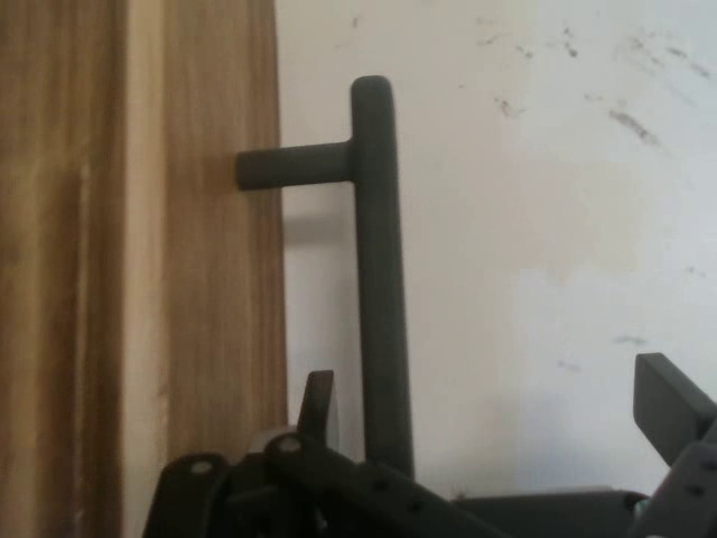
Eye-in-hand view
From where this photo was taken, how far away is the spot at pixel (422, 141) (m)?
0.296 m.

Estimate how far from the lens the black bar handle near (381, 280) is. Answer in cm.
I'd estimate 21.7 cm.

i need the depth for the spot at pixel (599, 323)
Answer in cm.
The spot at pixel (599, 323) sits about 27.0 cm away.

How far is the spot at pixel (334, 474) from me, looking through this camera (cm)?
11.4 cm or so.

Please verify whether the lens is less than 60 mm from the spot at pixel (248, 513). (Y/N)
N.

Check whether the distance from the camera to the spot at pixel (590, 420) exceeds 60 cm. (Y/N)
N.

